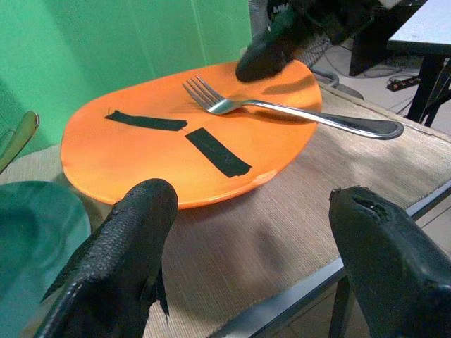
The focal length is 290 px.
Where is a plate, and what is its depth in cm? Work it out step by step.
Position in the image: (141, 155)
Edges: (64, 172), (321, 105)
Span in the image = √((321 - 64)² + (172 - 105)²) = 266 px
Physical span ≈ 18.9 cm
Distance from the camera = focal length × physical span / span in the image = 290 × 18.9 / 266 = 20.6 cm
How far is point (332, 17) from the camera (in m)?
0.170
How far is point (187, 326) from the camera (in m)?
0.179
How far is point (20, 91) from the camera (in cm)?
32.0
